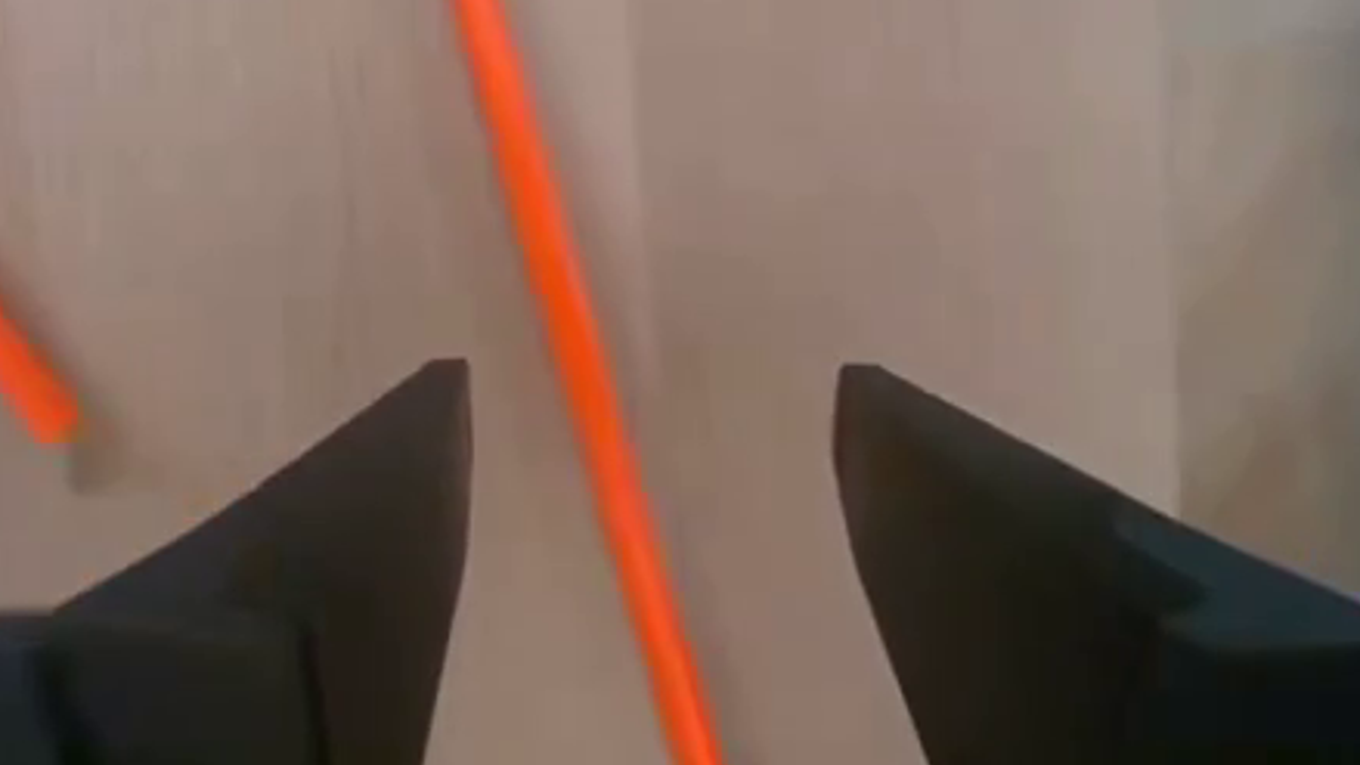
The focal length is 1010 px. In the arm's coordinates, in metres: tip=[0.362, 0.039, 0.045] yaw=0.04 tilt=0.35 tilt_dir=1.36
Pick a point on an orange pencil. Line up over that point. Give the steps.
Orange pencil: pixel (556, 289)
Spot straight below the gripper: (603, 357)
Gap right in the image ≈ -0.008 m
Gap up in the image ≈ 0.011 m
Image right, in the arm's axes = (cos(yaw), sin(yaw)) = (cos(0.04), sin(0.04)) = (0.999, 0.040)
Image up, in the arm's axes = (-sin(yaw), cos(yaw)) = (-0.040, 0.999)
Move = gap right × image right + gap up × image up = -0.008 × (0.999, 0.040) + 0.011 × (-0.040, 0.999) = (-0.008, 0.011) m
Goal = tip + move = (0.362, 0.039) + (-0.008, 0.011) = (0.354, 0.050) m
Distance to move = √((-0.008)² + 0.011²) = 0.014 m
Lined up before the move (within 0.02 m)? 0.014 < 0.02, so yes
